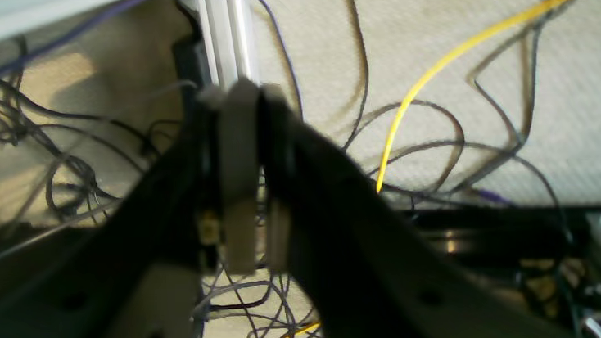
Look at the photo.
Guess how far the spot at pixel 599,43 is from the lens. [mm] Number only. 580
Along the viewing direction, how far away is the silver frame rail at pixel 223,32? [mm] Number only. 551
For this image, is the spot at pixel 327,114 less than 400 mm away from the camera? no
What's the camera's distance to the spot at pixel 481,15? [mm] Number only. 574
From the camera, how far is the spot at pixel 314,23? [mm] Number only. 593
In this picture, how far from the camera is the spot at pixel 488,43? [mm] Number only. 590
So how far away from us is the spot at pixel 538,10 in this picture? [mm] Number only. 564
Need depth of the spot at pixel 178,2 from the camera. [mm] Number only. 560
